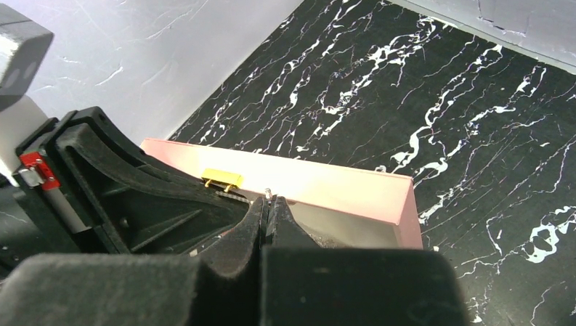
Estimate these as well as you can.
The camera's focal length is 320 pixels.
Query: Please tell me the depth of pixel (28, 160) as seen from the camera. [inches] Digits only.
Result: 5.6
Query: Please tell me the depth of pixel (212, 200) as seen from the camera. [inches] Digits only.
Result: 8.1
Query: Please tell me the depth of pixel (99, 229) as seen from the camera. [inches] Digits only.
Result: 6.7
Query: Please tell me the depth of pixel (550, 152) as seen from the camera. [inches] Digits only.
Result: 13.4
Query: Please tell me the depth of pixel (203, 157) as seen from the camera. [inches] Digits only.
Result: 9.1
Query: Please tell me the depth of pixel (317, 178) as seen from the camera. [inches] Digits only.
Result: 7.2
